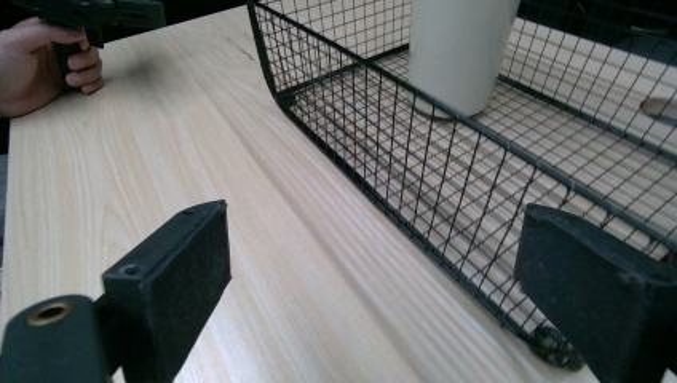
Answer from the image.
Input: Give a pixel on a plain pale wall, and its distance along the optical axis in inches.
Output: This photo doesn't show any plain pale wall.
Input: Figure out whether the surface at [669, 244] or the tumbler is nearer the camera. Tell me briefly.
Output: Should be the surface at [669, 244].
Input: How far does the camera sit from the surface at [179, 32]? No need to be exact. Tell me briefly.
Output: About 20 in.
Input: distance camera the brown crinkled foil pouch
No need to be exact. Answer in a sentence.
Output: This photo doesn't show any brown crinkled foil pouch.
Input: Please give distance of the surface at [270, 128] from the surface at [393, 39]. No need to be exact. Tell me briefly.
Output: Roughly 9 in.
